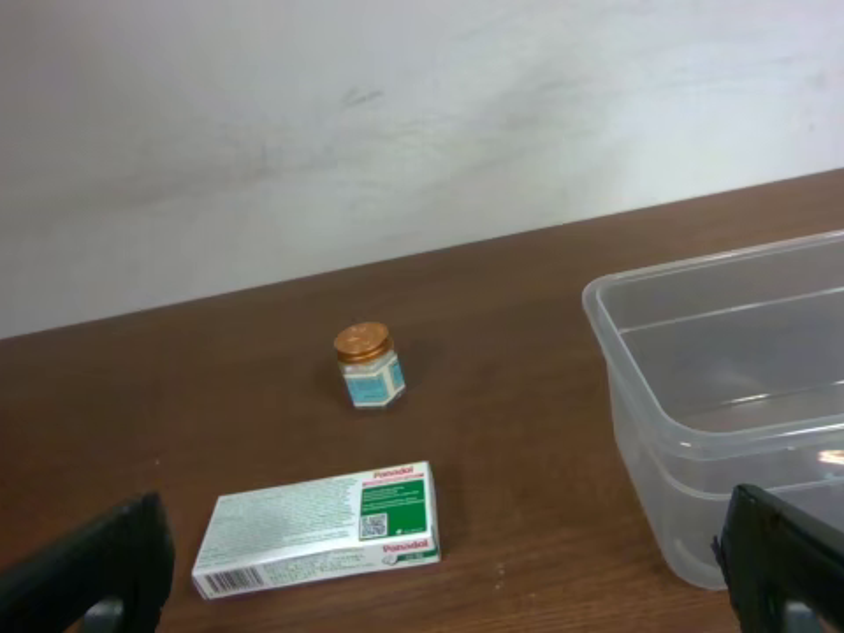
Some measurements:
Question: Where would you grab the container seen at (807, 352), its left or right side, to pull it in toward the middle of the image?
Answer: Left

Question: To blur out the part of the container seen at (807, 352) for privacy, which half of the image can stay sharp, right or left?
Answer: Left

